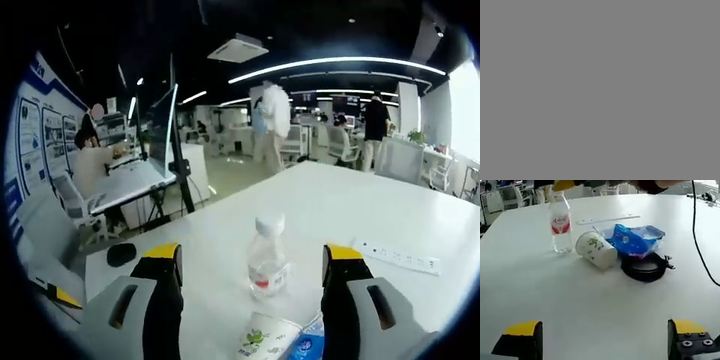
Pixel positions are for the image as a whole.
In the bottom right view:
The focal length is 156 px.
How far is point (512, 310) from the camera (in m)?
0.238
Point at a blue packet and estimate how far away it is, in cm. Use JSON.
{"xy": [636, 238], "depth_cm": 39.1}
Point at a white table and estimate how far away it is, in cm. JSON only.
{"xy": [585, 314], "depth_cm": 24.3}
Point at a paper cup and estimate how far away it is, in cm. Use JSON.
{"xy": [595, 249], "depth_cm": 33.6}
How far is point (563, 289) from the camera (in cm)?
29.5
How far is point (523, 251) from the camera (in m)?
0.426
